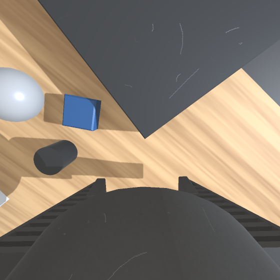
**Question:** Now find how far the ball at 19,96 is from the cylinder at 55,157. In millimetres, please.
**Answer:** ~49 millimetres

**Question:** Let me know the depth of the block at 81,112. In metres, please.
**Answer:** It's roughly 0.119 metres from the lens.

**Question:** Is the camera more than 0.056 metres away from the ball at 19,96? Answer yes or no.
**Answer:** yes

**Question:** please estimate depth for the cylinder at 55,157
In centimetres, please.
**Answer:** I'd say 11.6 centimetres.

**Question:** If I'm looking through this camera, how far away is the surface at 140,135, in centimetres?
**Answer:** It's about 13.7 centimetres away.

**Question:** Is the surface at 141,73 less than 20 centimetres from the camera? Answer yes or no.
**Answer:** yes

